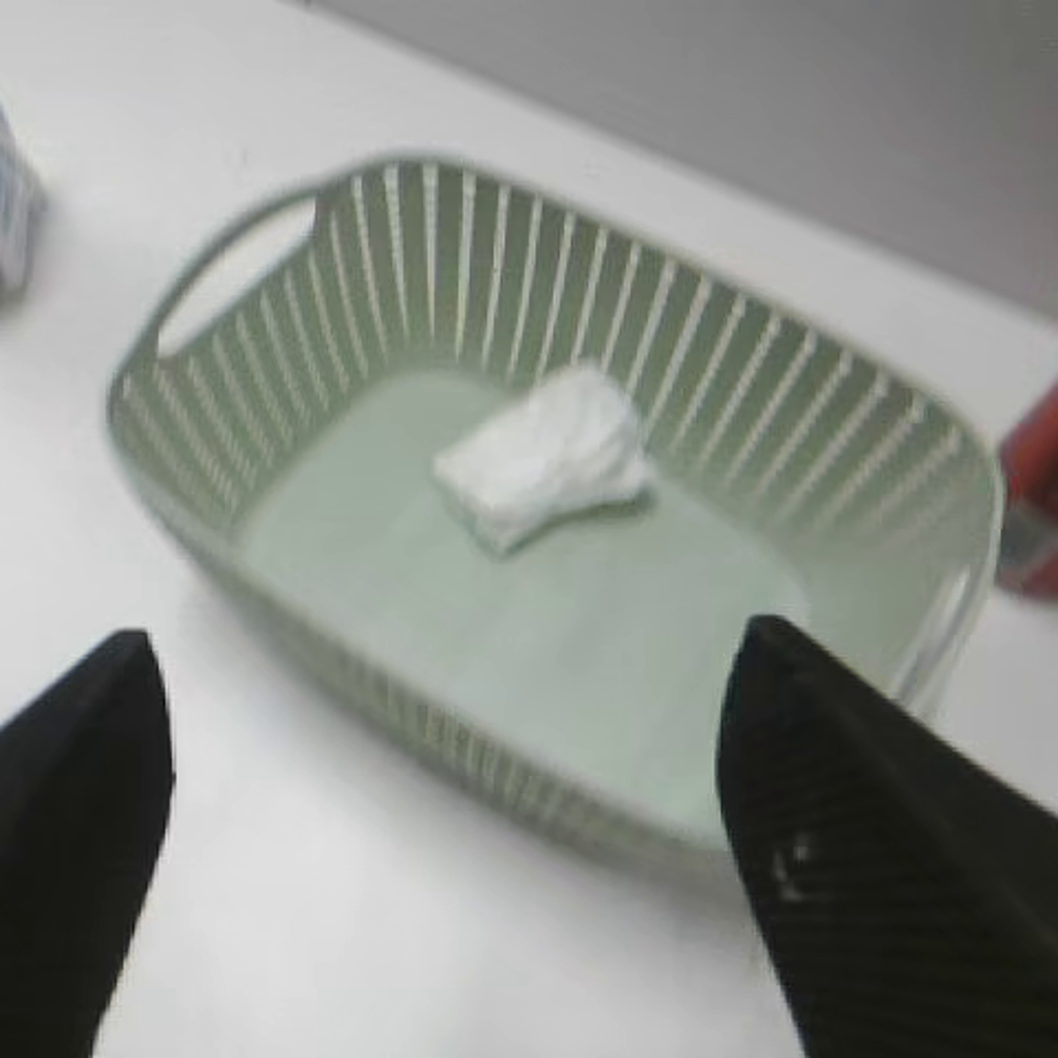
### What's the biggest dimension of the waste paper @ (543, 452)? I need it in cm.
approx. 6 cm

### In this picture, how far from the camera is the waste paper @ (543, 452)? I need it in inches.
approx. 13 in

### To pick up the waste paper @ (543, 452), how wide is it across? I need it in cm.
approx. 4 cm

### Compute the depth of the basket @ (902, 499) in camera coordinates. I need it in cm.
approx. 29 cm

